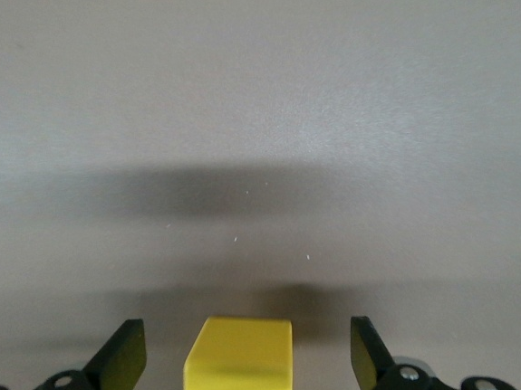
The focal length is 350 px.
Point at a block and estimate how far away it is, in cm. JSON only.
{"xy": [239, 360], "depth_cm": 16.2}
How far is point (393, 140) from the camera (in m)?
0.187
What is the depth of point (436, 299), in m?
0.193
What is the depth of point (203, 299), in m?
0.201
